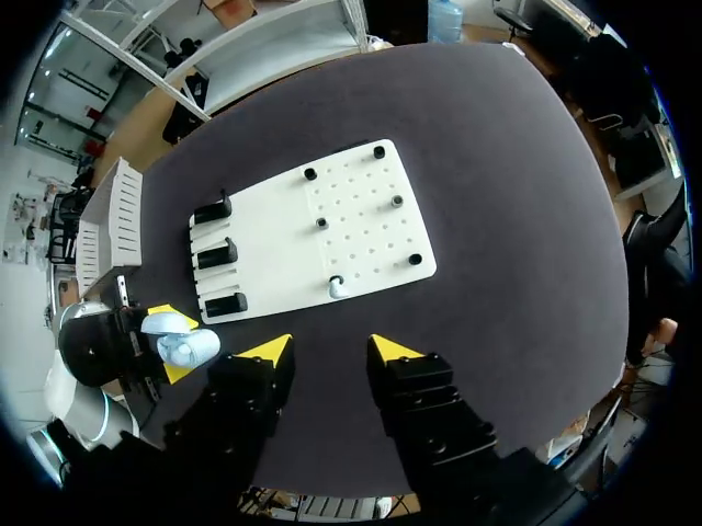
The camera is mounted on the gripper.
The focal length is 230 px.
<question>Estimate the true distance between the spot at x=275, y=332 and the black stands at x=218, y=253. A rough figure will do. Say it as you would aloud.</question>
<answer>Four inches.</answer>
<question>Estimate the true distance between the spot at x=388, y=139 and the spot at x=316, y=317. A rough figure will do. Say it as you would aloud.</question>
<answer>Nine inches.</answer>
<question>Estimate the true distance between the spot at x=396, y=70 and the spot at x=229, y=196. A rough figure will do. Say it as you would aloud.</question>
<answer>Twelve inches.</answer>
<question>Estimate the true distance between the spot at x=184, y=393 and the spot at x=323, y=351. A rough figure will do. Say it as you would aloud.</question>
<answer>Eleven inches.</answer>
<question>What's the camera's distance to the black stands at x=218, y=253? A rough figure will do. Say it as you would aloud.</question>
<answer>Ten inches.</answer>
